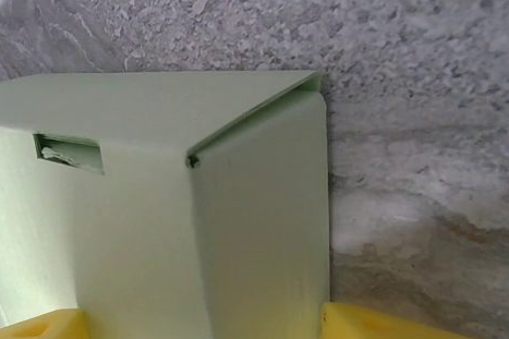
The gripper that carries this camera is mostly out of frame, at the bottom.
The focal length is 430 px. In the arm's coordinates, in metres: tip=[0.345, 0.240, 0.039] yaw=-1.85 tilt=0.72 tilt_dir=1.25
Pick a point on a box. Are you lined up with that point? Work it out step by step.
Box: at (132, 218)
Going straight down, the gripper lands at: (203, 325)
Gap right in the picture ≈ 0.000 m
Gap up in the picture ≈ 0.034 m
Picture right, in the arm's axes = (cos(yaw), sin(yaw)) = (cos(-1.85), sin(-1.85)) = (-0.276, -0.961)
Picture up, in the arm's axes = (-sin(yaw), cos(yaw)) = (0.961, -0.276)
Move = gap right × picture right + gap up × picture up = 0.000 × (-0.276, -0.961) + 0.034 × (0.961, -0.276) = (0.033, -0.009) m
Target = tip + move = (0.345, 0.240) + (0.033, -0.009) = (0.378, 0.231) m
Length of the move = √(0.033² + (-0.009)²) = 0.034 m
Lined up (within 0.02 m)? 0.034 ≥ 0.02, so no
